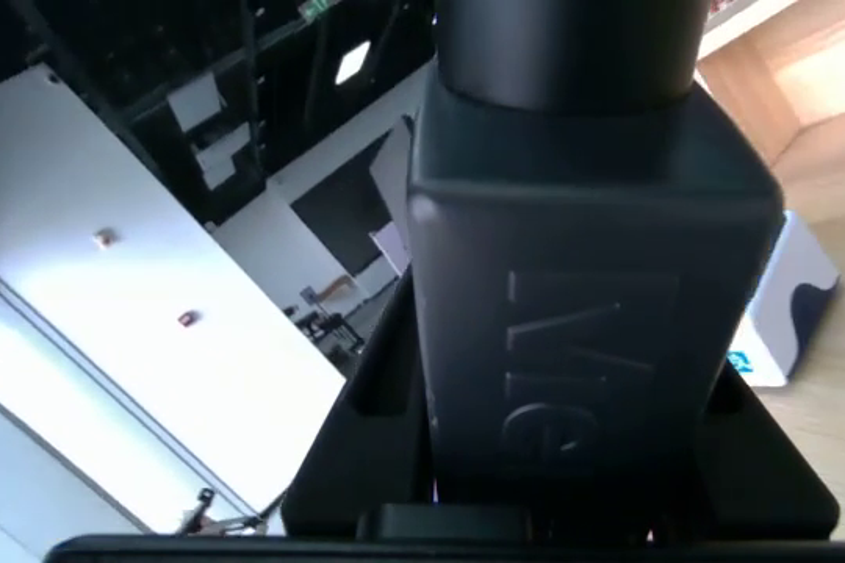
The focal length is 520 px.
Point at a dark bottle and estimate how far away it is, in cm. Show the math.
Pixel: (596, 200)
Opposite edges: (412, 251), (767, 251)
Apparent size = 767 - 412 = 355 px
Real size ≈ 3.6 cm
Depth = focal length * real size / apparent size = 520 * 3.6 / 355 = 5.3 cm
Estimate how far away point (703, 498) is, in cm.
6.9
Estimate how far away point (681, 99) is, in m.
0.06
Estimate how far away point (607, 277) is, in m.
0.05
